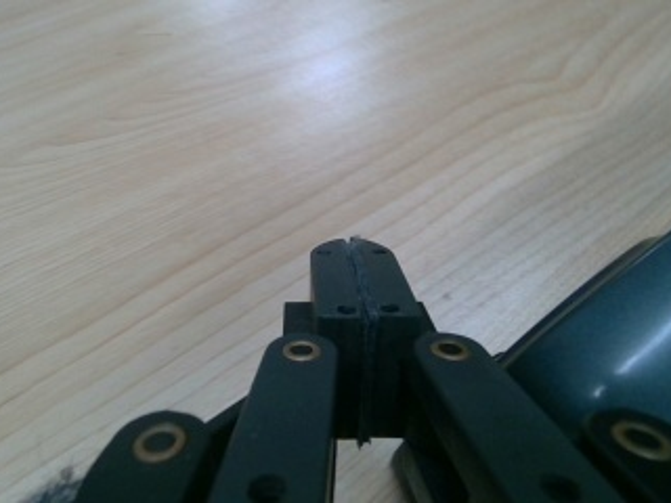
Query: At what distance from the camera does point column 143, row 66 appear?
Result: The camera is 24.2 cm from point column 143, row 66.
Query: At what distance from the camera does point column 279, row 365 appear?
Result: The camera is 7.0 cm from point column 279, row 365.
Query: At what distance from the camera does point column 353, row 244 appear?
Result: The camera is 12.1 cm from point column 353, row 244.
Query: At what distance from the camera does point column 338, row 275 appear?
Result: The camera is 9.5 cm from point column 338, row 275.
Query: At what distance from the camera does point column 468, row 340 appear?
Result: The camera is 7.8 cm from point column 468, row 340.
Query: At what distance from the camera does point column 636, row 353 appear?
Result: The camera is 12.3 cm from point column 636, row 353.
